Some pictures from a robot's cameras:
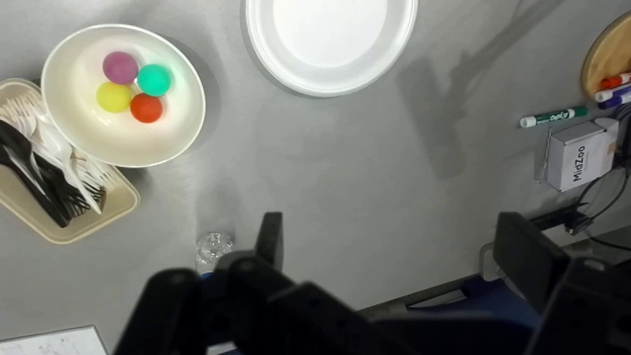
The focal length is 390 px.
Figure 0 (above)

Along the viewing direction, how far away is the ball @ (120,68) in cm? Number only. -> 46.5
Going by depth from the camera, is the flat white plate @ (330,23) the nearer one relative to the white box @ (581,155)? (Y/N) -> Y
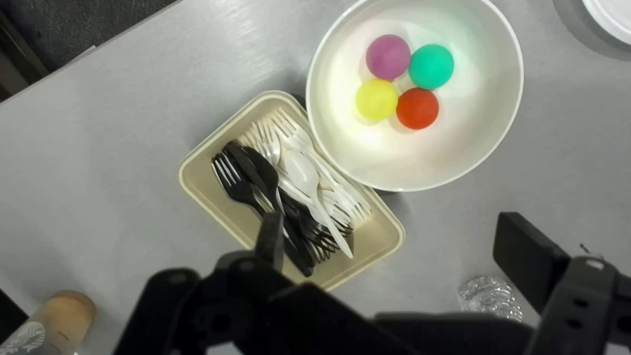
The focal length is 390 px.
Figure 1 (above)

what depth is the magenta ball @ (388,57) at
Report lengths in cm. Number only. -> 34.4
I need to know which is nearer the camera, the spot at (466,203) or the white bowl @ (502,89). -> white bowl @ (502,89)
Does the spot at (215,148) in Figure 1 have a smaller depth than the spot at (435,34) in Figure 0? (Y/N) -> Y
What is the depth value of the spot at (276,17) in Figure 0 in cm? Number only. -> 50.8
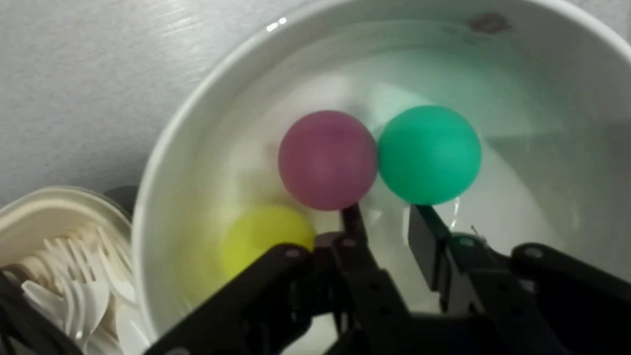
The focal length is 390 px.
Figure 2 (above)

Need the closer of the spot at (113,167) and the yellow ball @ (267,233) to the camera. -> yellow ball @ (267,233)
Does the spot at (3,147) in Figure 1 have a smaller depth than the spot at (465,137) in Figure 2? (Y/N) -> N
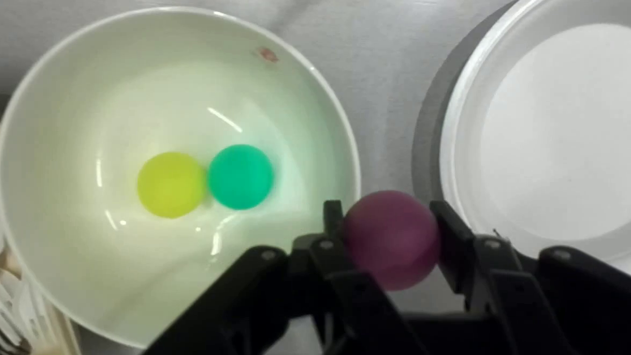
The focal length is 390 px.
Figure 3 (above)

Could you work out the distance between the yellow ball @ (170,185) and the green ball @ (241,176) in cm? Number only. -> 4.3
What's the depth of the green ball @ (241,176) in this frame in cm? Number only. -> 23.1
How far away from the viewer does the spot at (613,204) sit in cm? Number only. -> 29.6
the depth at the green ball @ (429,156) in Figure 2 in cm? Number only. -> 14.4
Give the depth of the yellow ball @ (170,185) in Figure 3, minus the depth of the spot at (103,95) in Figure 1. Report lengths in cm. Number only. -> -17.6
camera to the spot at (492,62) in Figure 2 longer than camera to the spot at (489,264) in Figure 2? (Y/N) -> Y
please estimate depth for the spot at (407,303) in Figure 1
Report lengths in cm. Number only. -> 51.2
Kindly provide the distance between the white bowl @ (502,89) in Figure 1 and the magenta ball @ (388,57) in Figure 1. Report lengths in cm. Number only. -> 10.0
